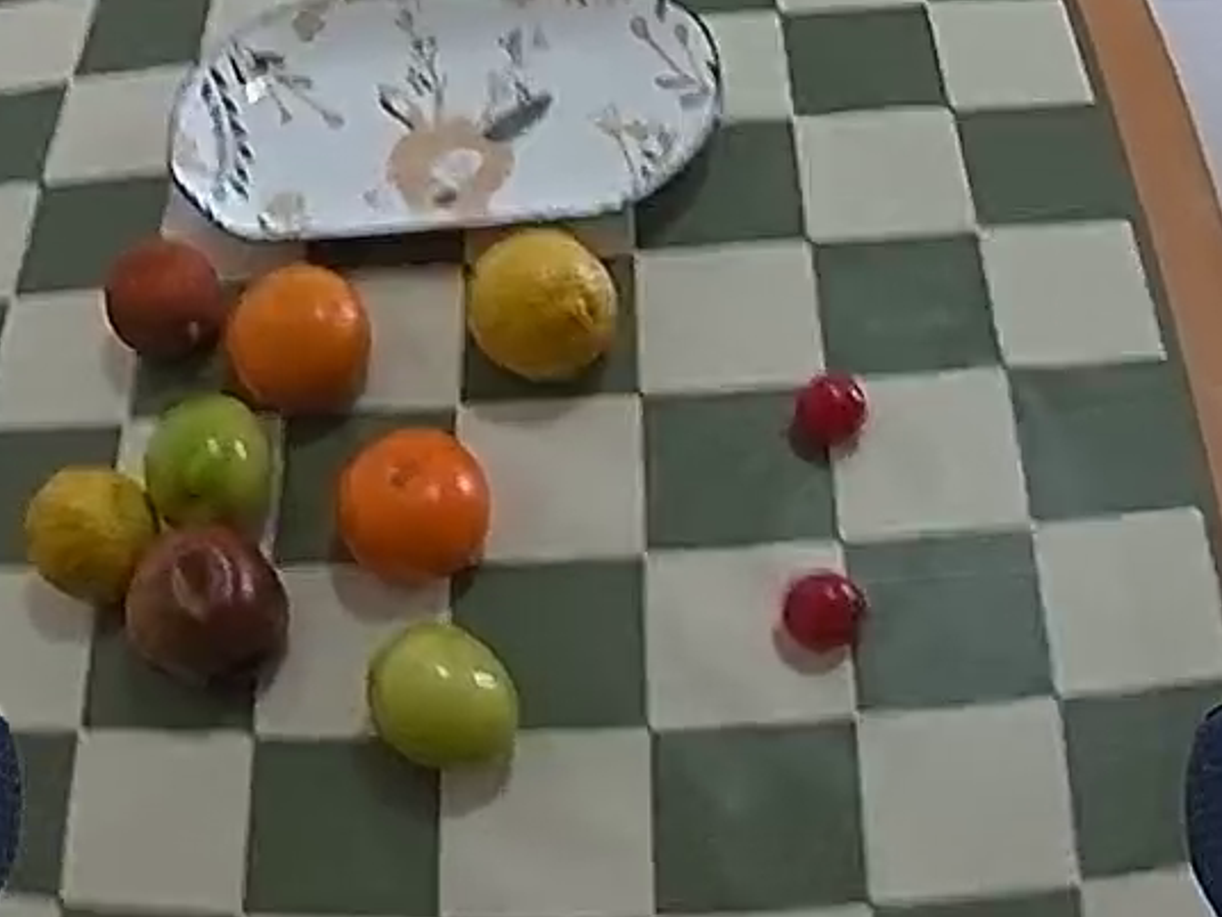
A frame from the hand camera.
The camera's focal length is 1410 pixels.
Of the two objects the oval floral plate @ (491, 99) and the orange @ (413, 500), which is shorter lengthwise in real life? Format: JSON
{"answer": "orange"}
Which 3D move takes the oval floral plate @ (491, 99) to the orange @ (413, 500), stated as camera left/right, up/down and forward/back distances? Answer in metres. Use signs: + is right and down and forward. Format: JSON
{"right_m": -0.020, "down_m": 0.183, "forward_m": -0.151}
